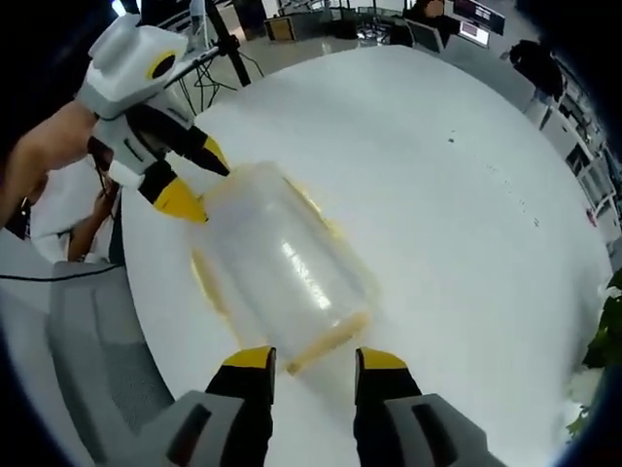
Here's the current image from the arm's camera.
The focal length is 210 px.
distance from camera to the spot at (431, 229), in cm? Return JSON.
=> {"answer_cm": 20.6}
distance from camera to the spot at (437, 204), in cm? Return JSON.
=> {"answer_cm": 21.4}
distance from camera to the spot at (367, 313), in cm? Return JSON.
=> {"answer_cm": 18.9}
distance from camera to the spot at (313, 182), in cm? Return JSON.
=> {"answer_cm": 24.8}
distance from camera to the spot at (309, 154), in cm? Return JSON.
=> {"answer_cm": 26.6}
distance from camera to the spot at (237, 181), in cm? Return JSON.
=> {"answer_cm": 26.9}
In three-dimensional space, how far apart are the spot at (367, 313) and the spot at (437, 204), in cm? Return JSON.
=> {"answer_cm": 15.6}
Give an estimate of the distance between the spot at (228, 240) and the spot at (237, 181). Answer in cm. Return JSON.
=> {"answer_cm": 9.2}
